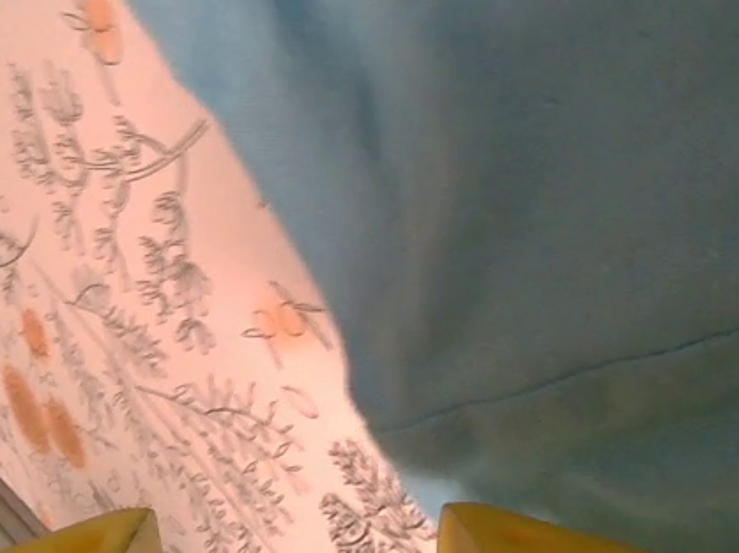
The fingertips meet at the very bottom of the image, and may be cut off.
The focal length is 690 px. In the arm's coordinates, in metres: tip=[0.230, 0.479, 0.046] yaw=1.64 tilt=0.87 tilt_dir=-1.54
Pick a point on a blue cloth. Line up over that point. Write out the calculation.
Blue cloth: at (531, 89)
Going straight down, the gripper lands at: (415, 461)
Error right in the picture ~ 0.010 m
Error up in the picture ~ 0.057 m
Picture right, in the arm's axes = (cos(yaw), sin(yaw)) = (cos(1.64), sin(1.64)) = (-0.069, 0.998)
Picture up, in the arm's axes = (-sin(yaw), cos(yaw)) = (-0.998, -0.069)
Move = error right * picture right + error up * picture up = 0.010 * (-0.069, 0.998) + 0.057 * (-0.998, -0.069) = (-0.058, 0.006) m
Target = tip + move = (0.230, 0.479) + (-0.058, 0.006) = (0.172, 0.485) m
Distance to move = sqrt((-0.058)**2 + 0.006**2) = 0.058 m
Lined up before moving (within 0.02 m)? 0.058 >= 0.02, so no
